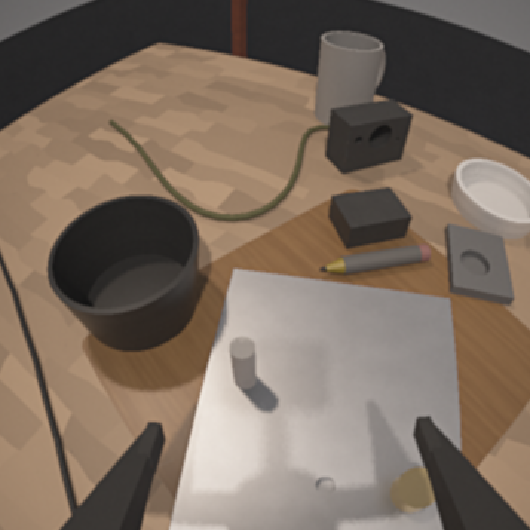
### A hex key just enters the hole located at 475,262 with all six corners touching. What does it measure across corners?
0.029 m

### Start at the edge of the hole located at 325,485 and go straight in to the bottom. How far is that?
0.005 m

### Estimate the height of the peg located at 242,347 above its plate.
0.042 m

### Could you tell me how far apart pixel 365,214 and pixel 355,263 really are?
0.047 m

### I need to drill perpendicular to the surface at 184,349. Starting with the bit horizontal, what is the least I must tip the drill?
90 deg

